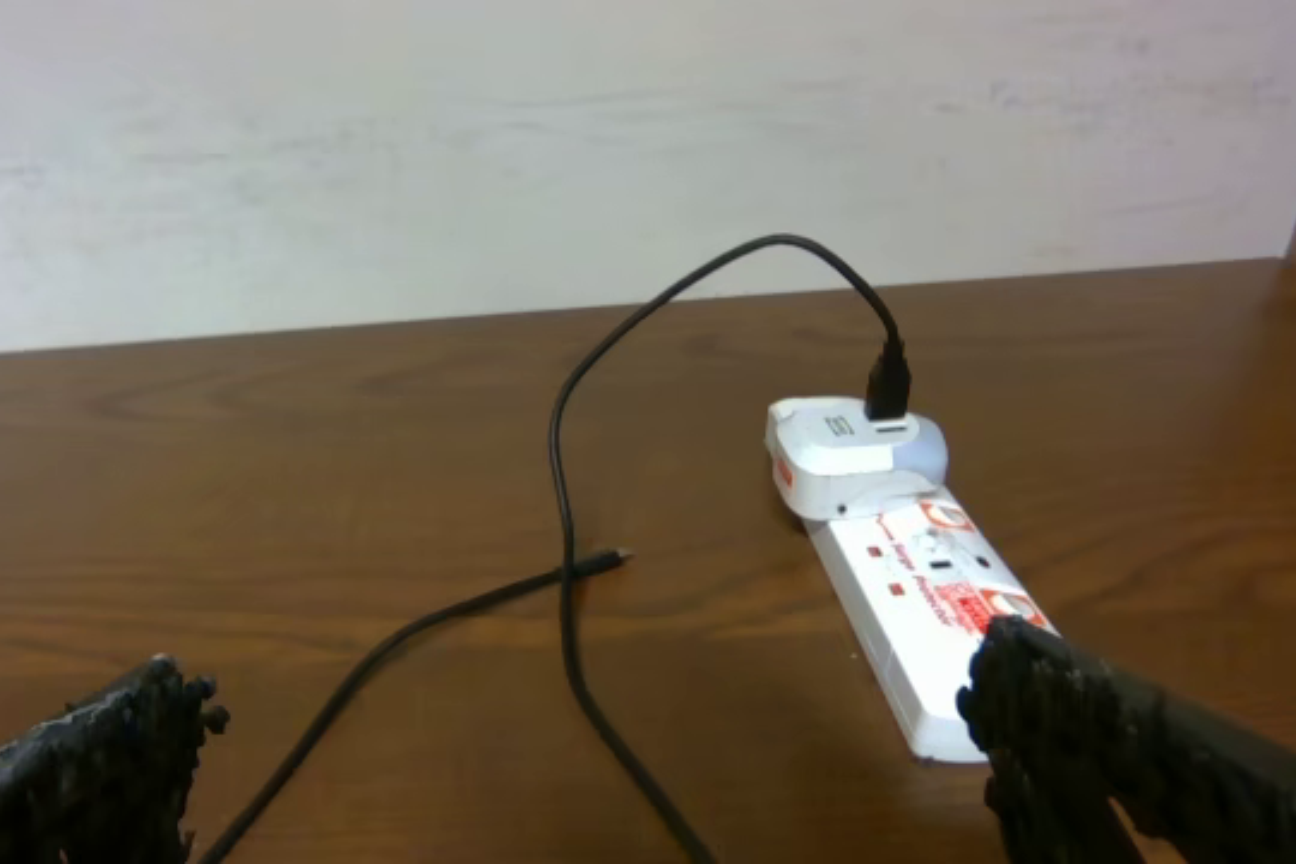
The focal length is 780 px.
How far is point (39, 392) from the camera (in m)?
0.563
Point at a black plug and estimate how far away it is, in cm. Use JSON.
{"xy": [889, 382], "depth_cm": 33.4}
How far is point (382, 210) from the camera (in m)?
0.572
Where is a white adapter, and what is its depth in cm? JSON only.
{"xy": [922, 577], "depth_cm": 29.7}
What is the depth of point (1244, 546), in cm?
33.2
